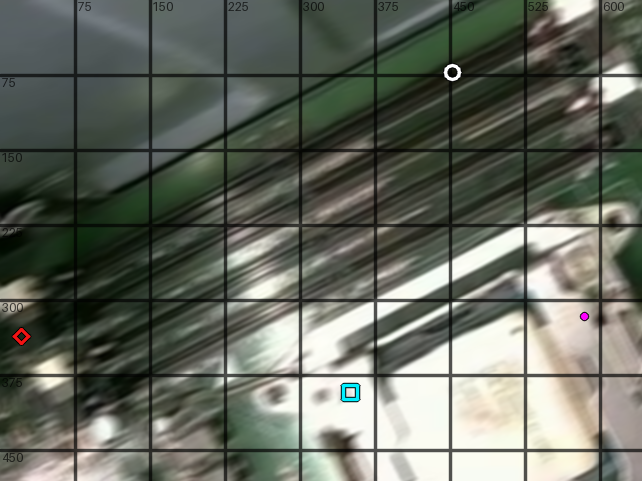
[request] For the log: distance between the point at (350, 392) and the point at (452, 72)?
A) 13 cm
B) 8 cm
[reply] B
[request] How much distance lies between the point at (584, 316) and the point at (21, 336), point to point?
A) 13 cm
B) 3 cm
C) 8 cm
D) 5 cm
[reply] A
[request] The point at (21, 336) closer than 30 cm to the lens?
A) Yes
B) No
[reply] A
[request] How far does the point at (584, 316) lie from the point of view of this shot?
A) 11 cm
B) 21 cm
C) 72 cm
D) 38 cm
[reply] B
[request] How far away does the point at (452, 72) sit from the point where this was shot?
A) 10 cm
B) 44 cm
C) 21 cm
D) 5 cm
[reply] C
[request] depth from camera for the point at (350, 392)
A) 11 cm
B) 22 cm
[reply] B
